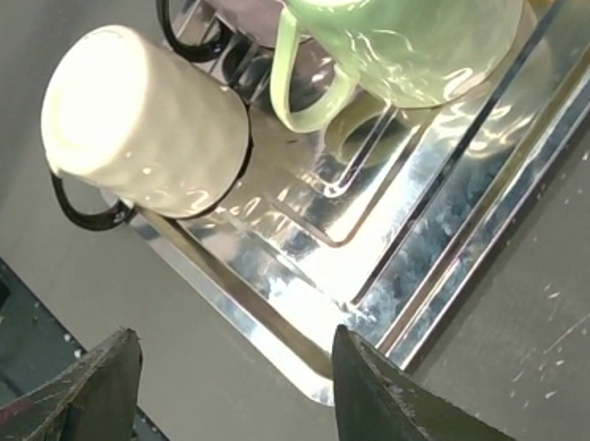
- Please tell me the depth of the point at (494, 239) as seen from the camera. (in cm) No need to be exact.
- Around 28 centimetres.
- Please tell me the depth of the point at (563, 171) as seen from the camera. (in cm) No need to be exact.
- Around 28 centimetres.
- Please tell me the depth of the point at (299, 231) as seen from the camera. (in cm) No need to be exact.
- Around 34 centimetres.
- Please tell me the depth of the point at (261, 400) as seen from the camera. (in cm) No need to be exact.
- Around 32 centimetres.
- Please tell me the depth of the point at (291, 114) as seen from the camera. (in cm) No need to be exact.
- Around 33 centimetres.
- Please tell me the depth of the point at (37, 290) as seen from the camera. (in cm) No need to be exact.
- Around 44 centimetres.
